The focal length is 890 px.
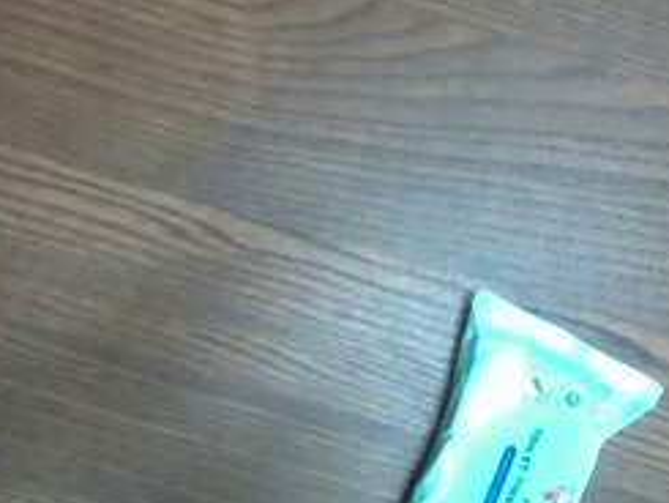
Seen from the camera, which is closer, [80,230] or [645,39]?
[80,230]

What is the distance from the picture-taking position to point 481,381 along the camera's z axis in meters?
0.381

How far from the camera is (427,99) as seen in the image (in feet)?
1.369

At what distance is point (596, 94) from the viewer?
1.386 ft

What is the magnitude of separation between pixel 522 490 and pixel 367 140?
0.550ft

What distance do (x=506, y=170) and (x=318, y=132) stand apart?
0.090 m

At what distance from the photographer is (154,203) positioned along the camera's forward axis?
1.326ft

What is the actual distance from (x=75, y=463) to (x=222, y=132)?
0.516ft

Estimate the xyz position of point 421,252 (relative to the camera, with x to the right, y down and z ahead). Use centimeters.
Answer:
(4.0, 0.0, 40.8)

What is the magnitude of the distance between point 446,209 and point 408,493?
12.7cm

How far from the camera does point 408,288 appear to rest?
405mm

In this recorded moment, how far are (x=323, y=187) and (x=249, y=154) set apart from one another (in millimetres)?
37

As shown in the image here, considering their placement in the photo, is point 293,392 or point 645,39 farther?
point 645,39

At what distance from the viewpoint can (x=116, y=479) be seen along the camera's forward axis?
1.275ft

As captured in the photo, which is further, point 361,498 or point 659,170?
point 659,170

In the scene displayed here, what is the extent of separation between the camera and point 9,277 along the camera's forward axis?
15.62 inches

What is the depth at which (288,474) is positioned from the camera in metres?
0.392

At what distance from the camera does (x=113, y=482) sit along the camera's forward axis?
0.388 m

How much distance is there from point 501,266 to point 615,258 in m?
0.055

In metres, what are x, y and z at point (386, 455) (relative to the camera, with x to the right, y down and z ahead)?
(0.023, 0.088, 0.395)

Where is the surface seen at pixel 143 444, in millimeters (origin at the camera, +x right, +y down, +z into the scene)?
(-82, 82, 391)
